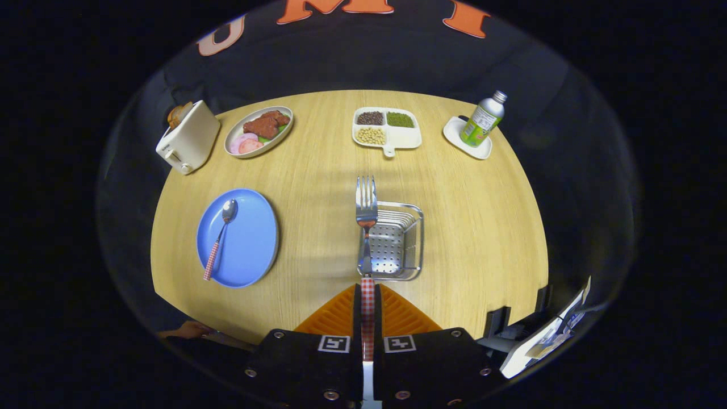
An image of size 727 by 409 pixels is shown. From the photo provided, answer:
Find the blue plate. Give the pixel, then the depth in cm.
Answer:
(250,249), 27.9 cm

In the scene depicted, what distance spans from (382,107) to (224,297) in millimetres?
653

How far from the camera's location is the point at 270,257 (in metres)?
0.25

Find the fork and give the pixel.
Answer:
[366,226]

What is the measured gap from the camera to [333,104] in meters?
0.45

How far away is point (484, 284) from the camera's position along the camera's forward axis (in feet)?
0.88

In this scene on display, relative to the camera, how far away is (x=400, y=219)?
275 millimetres

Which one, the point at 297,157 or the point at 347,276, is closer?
the point at 347,276

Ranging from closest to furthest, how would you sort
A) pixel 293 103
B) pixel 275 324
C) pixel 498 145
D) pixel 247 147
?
pixel 275 324, pixel 247 147, pixel 498 145, pixel 293 103

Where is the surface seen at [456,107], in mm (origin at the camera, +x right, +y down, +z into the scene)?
(288, -389, 458)

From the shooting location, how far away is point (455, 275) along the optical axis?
0.910 ft

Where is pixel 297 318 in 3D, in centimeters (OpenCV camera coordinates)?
(-11.8, 20.5, 24.6)

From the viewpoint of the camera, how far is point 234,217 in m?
0.30

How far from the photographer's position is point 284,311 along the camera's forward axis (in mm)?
250

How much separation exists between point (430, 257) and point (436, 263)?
0.63 inches

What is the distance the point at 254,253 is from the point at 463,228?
380 millimetres

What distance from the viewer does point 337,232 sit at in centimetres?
30.3

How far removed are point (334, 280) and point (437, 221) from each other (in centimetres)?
20.9

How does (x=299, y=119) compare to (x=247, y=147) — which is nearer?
(x=247, y=147)
